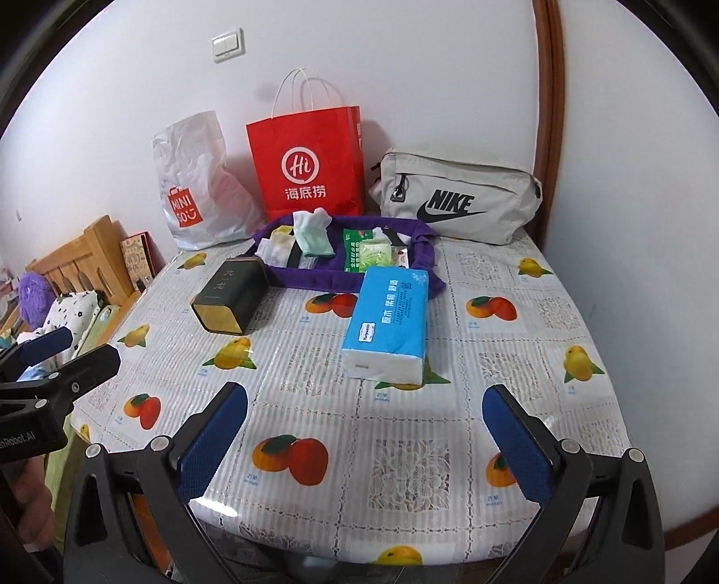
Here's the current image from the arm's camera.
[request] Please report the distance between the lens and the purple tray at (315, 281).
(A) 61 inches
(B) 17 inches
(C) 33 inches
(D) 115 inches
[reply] B
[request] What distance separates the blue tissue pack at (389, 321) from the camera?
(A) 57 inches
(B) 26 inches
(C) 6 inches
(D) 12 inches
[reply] D
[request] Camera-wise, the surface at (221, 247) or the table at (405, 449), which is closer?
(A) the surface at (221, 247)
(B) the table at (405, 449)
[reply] B
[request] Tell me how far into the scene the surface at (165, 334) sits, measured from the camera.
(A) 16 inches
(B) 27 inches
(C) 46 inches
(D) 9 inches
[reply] A
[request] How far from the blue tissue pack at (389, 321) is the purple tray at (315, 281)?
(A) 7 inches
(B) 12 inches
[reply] A
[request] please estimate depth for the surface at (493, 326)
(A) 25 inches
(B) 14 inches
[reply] B
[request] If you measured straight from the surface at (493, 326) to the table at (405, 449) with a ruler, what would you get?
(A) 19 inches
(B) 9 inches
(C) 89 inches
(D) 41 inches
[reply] B
